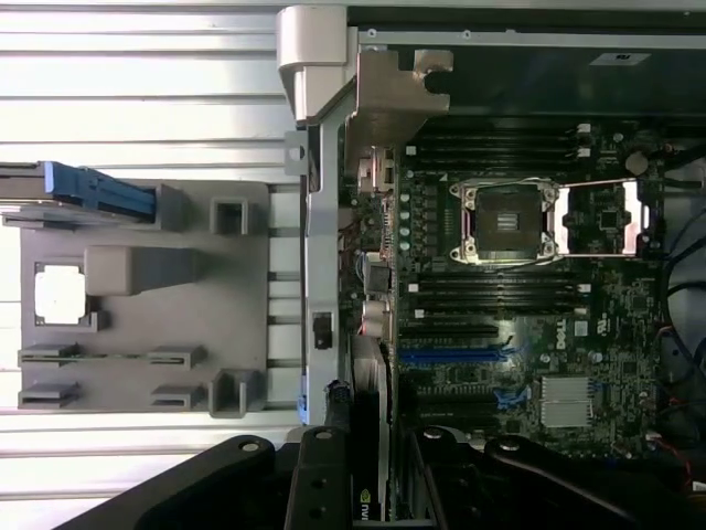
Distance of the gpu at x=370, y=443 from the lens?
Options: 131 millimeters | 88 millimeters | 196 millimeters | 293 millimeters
131 millimeters
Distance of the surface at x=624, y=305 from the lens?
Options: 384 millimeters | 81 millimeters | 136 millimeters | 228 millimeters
384 millimeters
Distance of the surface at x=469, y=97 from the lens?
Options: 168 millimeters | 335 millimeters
335 millimeters
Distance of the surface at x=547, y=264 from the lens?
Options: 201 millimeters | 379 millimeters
379 millimeters
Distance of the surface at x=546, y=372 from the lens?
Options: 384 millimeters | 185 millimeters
384 millimeters
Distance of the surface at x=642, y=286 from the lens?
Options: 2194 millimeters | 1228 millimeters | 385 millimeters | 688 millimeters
385 millimeters
